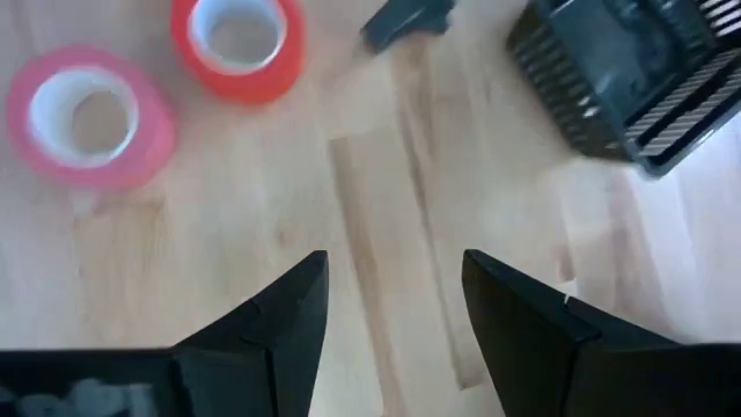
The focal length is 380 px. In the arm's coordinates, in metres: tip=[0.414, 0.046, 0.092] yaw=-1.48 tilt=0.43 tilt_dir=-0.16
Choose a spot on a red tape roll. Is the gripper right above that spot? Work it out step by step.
Red tape roll: at (250, 82)
Where the gripper would land: (366, 251)
Error right in the picture ≈ -0.059 m
Error up in the picture ≈ 0.081 m
Picture right, in the arm's axes = (cos(yaw), sin(yaw)) = (cos(-1.48), sin(-1.48)) = (0.091, -0.996)
Picture up, in the arm's axes = (-sin(yaw), cos(yaw)) = (0.996, 0.091)
Move = error right × picture right + error up × picture up = -0.059 × (0.091, -0.996) + 0.081 × (0.996, 0.091) = (0.075, 0.066) m
Target = tip + move = (0.414, 0.046) + (0.075, 0.066) = (0.489, 0.112) m
Distance to move = √(0.075² + 0.066²) = 0.100 m
Lined up (within 0.02 m)? 0.100 ≥ 0.02, so no
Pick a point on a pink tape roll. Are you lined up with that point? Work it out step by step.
Pink tape roll: at (75, 73)
Where the gripper would land: (366, 251)
Error right in the picture ≈ -0.135 m
Error up in the picture ≈ 0.081 m
Picture right, in the arm's axes = (cos(yaw), sin(yaw)) = (cos(-1.48), sin(-1.48)) = (0.091, -0.996)
Picture up, in the arm's axes = (-sin(yaw), cos(yaw)) = (0.996, 0.091)
Move = error right × picture right + error up × picture up = -0.135 × (0.091, -0.996) + 0.081 × (0.996, 0.091) = (0.068, 0.142) m
Target = tip + move = (0.414, 0.046) + (0.068, 0.142) = (0.482, 0.188) m
Distance to move = √(0.068² + 0.142²) = 0.157 m
Lined up (within 0.02 m)? 0.157 ≥ 0.02, so no
